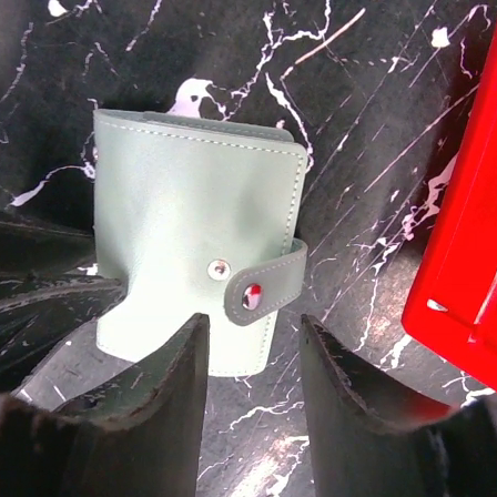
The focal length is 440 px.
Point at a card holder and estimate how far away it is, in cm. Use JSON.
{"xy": [198, 194], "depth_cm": 16.0}
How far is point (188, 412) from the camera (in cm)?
10.2
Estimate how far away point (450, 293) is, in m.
0.15
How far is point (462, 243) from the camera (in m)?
0.14
